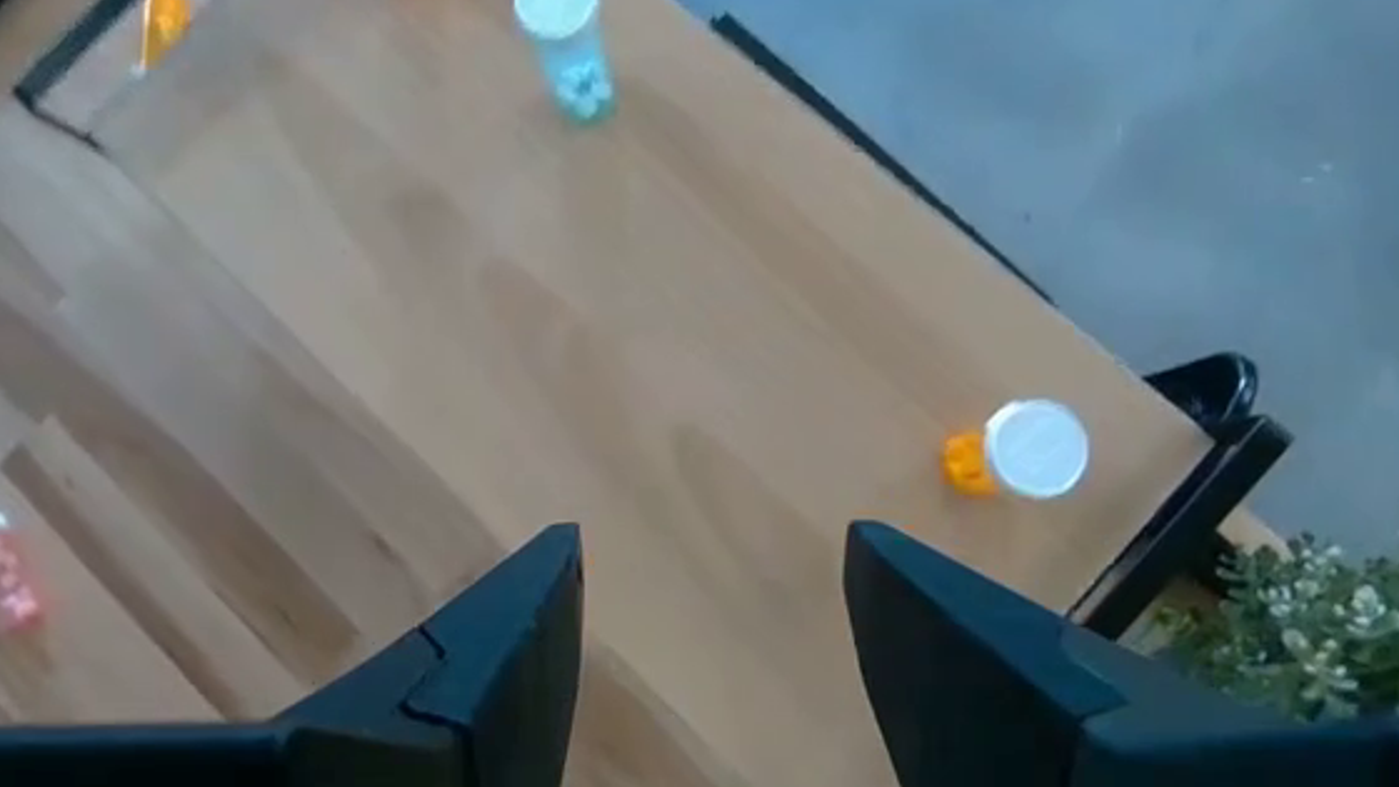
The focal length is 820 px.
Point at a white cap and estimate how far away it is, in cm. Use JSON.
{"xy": [1038, 440], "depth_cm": 23.6}
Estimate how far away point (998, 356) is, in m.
0.290
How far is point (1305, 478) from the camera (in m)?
1.170
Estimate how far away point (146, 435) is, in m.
0.467
